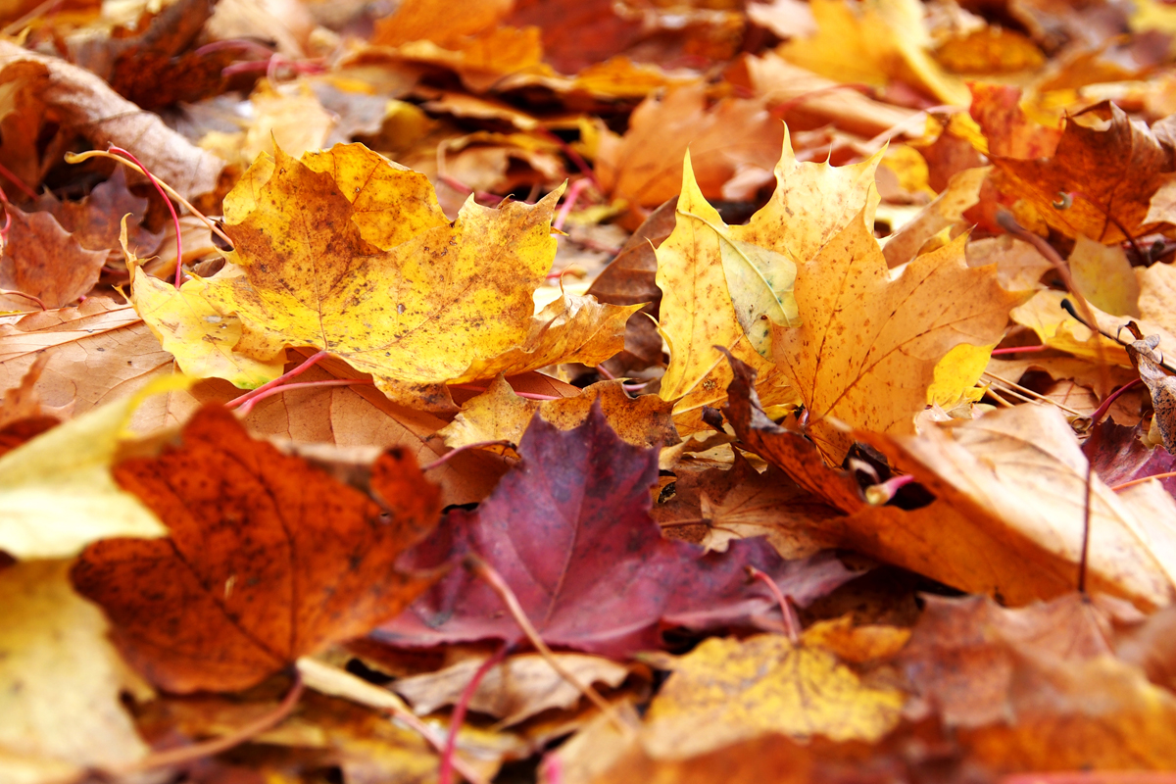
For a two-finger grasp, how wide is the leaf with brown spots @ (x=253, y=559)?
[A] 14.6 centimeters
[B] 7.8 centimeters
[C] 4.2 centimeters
B
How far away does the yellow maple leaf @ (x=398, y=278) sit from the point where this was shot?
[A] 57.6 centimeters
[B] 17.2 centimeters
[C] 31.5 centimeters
C
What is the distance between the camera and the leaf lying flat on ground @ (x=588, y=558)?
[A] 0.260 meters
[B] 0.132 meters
A
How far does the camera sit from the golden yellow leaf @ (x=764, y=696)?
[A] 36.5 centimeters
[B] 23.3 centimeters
B
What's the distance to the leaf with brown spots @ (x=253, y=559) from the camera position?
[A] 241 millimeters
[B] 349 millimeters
A
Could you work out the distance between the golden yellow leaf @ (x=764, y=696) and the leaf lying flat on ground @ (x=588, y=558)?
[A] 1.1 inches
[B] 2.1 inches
B
